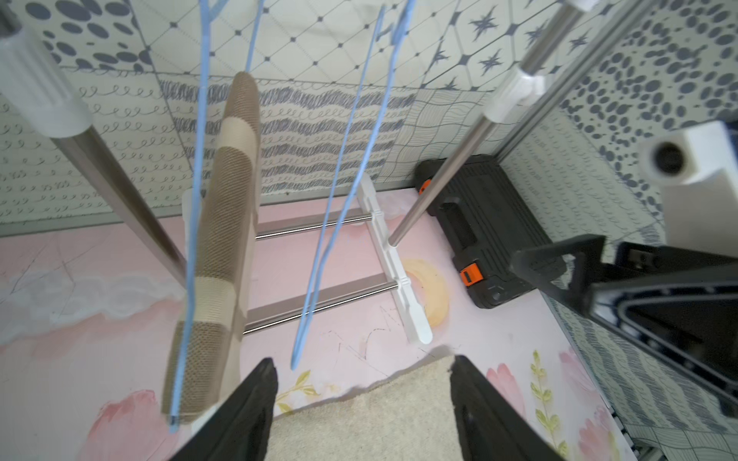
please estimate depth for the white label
This photo doesn't show any white label.

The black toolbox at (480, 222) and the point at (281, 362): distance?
approximately 51.9 centimetres

